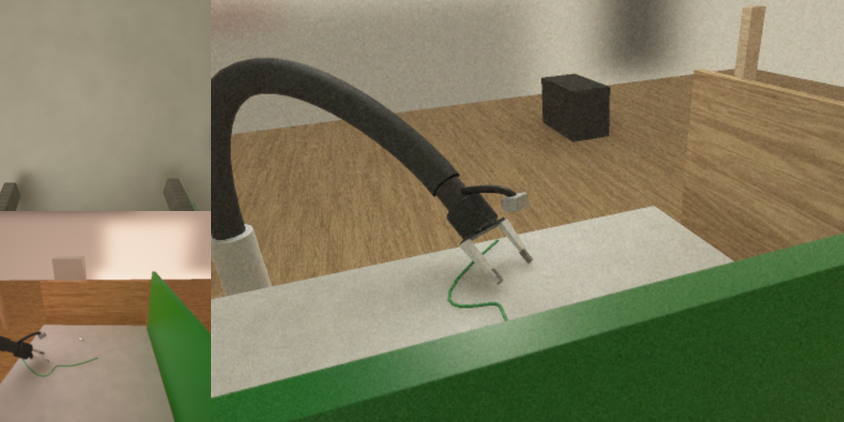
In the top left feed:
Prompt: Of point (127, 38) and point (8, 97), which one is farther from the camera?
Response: Point (127, 38)

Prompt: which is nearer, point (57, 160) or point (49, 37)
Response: Point (57, 160)

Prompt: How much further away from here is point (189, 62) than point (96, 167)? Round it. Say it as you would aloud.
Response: Four centimetres

